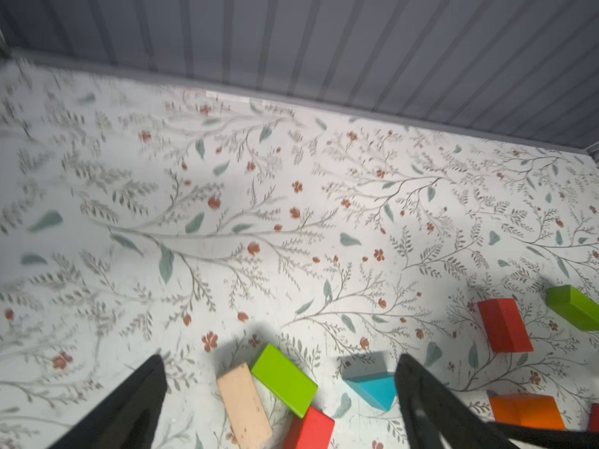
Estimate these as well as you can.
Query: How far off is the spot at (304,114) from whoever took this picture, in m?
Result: 0.416
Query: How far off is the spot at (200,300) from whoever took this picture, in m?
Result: 0.258
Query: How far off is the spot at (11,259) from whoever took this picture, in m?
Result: 0.219
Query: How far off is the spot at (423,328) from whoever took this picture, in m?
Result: 0.327
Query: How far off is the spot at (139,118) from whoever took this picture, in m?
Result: 0.320
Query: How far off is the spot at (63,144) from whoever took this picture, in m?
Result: 0.276
